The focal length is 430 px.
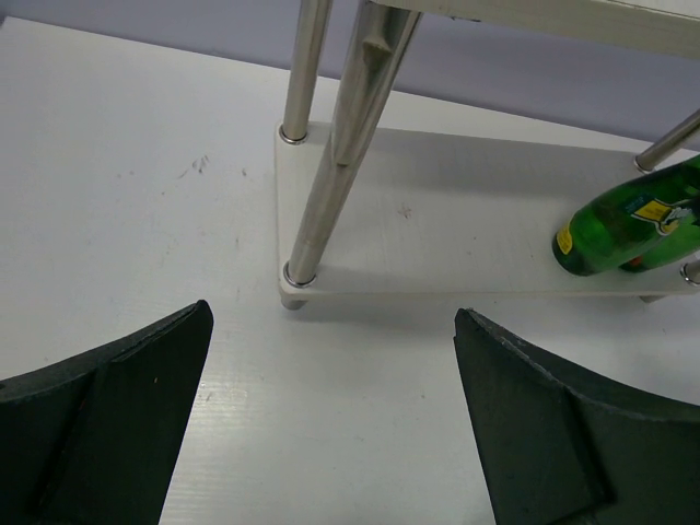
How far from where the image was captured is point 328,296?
0.381m

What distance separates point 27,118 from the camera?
448mm

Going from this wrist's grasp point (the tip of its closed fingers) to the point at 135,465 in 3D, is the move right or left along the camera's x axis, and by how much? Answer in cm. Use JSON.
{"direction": "left", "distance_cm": 4.4}

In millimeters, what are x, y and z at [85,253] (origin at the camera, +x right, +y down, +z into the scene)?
(-250, -12, 405)

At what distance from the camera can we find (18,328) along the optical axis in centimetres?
36.5

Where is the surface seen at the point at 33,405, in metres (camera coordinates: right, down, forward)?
(-0.050, 0.022, 0.067)

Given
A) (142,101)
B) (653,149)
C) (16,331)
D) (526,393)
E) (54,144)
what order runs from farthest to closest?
(653,149), (142,101), (54,144), (16,331), (526,393)

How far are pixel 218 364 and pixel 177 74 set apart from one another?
0.358 m

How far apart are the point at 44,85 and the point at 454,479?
59.7 centimetres

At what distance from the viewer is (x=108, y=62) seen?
50.1 cm

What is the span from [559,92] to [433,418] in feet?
1.589

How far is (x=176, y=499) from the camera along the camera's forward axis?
343mm

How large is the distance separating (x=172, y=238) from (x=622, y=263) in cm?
45.0

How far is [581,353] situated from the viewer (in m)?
0.491

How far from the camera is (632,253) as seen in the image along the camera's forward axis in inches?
15.62

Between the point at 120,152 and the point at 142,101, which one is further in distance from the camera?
the point at 142,101

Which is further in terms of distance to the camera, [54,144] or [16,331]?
[54,144]

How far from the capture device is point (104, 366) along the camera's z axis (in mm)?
89

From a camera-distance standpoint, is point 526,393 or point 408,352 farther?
point 408,352

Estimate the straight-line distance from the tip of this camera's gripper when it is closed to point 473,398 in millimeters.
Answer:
53

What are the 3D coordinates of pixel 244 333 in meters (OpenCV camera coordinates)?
(-0.099, 0.065, 0.410)

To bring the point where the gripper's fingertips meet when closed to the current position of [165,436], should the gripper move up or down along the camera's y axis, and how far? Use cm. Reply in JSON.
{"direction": "down", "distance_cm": 2.9}

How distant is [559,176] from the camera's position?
20.09 inches

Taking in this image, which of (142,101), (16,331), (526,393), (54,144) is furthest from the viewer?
(142,101)

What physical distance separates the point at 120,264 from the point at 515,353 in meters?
0.402

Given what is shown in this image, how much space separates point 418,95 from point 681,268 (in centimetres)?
39.5

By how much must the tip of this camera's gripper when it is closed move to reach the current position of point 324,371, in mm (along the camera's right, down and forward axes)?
(-17, 85, 264)
